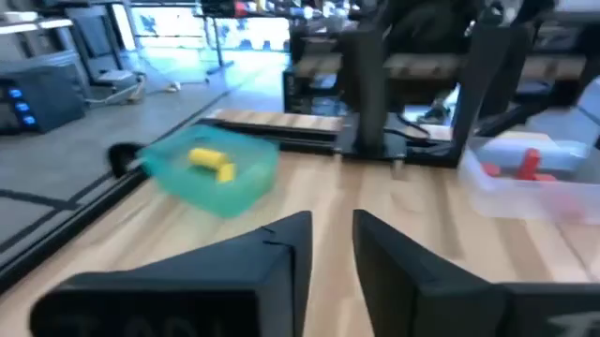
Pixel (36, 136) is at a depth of 2.7 m.
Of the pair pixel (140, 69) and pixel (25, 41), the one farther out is pixel (140, 69).
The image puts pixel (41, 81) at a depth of 2.6 m.
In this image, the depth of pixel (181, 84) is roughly 3.7 m.
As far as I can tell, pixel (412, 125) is 0.6 m from the camera.
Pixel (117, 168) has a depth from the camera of 0.5 m.
